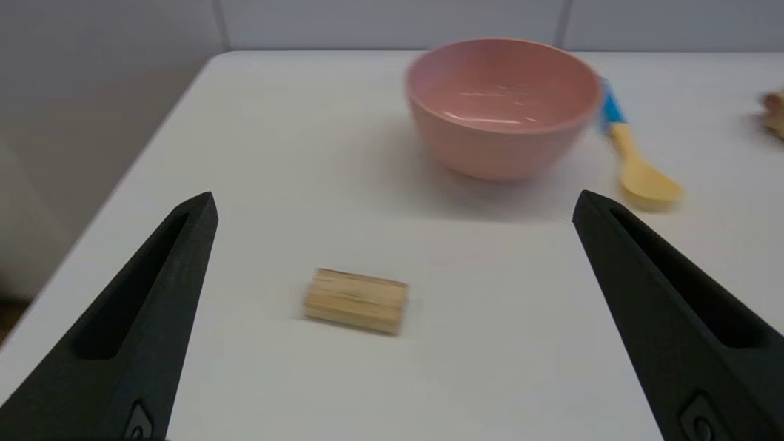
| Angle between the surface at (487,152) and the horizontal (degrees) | 73 |
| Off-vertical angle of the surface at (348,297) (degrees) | 86 |
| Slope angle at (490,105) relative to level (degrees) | 39 |
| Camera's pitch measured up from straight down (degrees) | 46 |
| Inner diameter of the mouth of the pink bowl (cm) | 14.3 |
